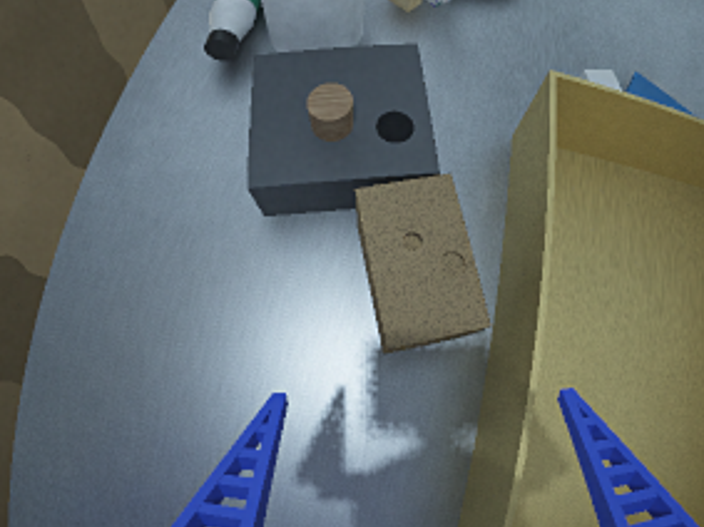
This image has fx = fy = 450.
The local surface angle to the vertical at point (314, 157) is 90°.
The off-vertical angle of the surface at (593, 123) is 0°.
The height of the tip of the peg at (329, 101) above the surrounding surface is 1 inch.
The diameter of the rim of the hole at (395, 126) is 1 inch.
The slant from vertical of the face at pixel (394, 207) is 90°.
